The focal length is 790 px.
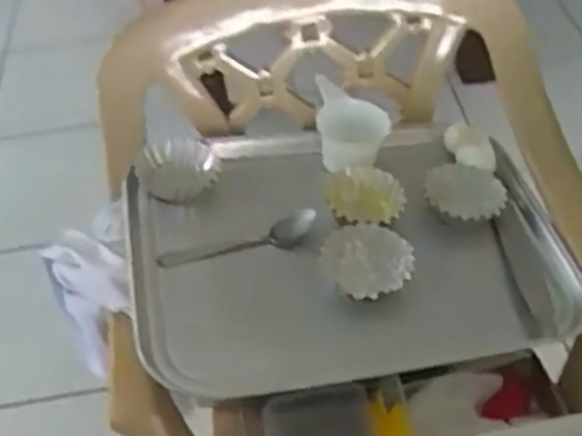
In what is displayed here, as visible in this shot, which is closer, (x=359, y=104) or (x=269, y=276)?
(x=269, y=276)

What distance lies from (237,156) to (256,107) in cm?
7.9

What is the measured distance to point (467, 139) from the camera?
0.952m

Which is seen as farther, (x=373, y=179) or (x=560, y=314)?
(x=373, y=179)

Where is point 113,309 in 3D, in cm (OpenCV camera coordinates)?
(-18.2, 9.4, 82.5)

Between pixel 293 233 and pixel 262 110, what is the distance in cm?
21.8

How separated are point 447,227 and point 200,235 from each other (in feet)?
0.900

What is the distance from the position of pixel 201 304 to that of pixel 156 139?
0.904 feet

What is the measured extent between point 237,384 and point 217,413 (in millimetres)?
272

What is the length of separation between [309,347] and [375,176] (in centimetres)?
24.2

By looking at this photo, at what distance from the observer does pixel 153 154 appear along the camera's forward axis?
97.7 centimetres

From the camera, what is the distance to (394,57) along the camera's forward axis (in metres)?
1.012

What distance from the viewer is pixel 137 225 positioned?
0.862 metres

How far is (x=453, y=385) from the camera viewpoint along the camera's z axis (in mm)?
878

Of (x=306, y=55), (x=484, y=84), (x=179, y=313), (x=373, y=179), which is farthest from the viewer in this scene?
(x=484, y=84)

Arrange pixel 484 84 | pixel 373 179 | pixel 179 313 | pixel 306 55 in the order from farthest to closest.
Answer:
pixel 484 84
pixel 306 55
pixel 373 179
pixel 179 313

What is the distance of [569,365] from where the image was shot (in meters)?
0.866

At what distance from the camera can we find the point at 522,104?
1245 mm

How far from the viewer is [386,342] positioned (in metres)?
0.747

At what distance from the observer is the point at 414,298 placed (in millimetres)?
783

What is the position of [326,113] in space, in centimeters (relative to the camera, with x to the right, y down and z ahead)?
(4.5, -13.2, 100.2)

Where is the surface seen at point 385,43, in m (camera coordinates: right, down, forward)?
(0.120, -0.221, 1.005)

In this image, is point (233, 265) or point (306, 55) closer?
point (233, 265)
